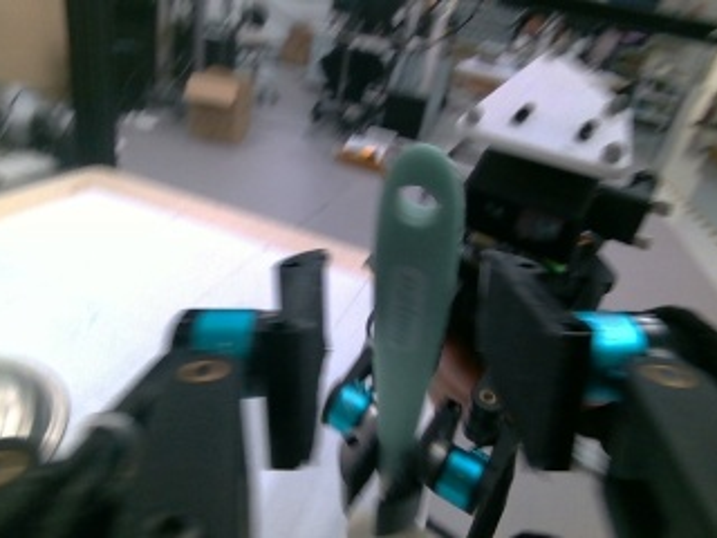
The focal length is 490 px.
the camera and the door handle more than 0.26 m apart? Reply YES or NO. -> Not in this picture
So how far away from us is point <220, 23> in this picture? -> Around 3.30 m
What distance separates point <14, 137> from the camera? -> Around 2.12 m
